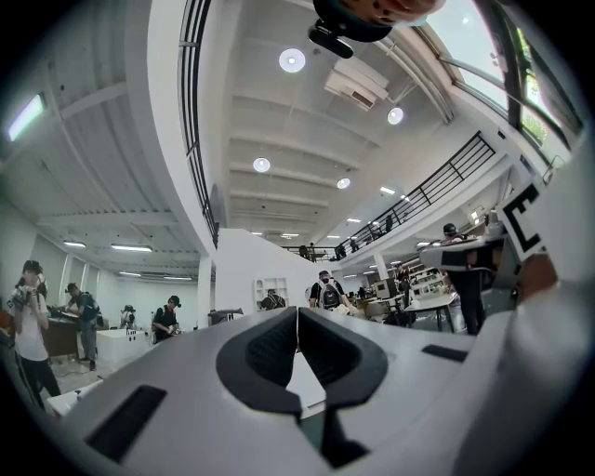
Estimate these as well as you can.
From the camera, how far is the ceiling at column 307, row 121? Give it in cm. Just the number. 415.1
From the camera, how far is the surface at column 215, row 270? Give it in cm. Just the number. 450.6
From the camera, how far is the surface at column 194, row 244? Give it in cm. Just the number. 260.1
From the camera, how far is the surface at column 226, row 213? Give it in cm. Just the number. 617.9
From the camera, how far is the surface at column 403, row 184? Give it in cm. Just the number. 506.1
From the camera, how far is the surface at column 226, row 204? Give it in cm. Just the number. 593.9
